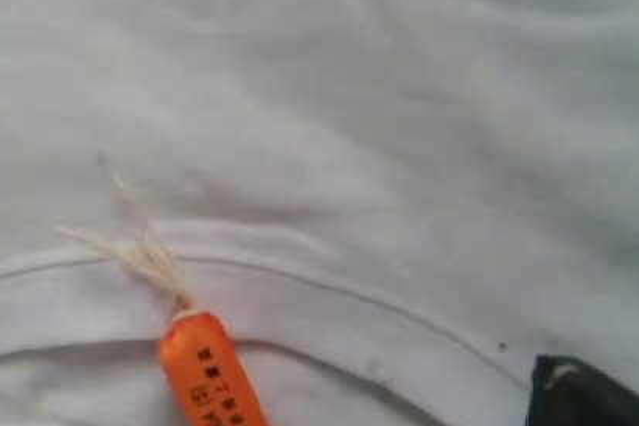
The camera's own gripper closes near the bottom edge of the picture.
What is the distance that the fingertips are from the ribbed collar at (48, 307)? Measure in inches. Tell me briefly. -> The ribbed collar at (48, 307) is 2.6 inches away.
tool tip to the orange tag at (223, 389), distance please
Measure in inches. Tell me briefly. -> 1.5 inches.
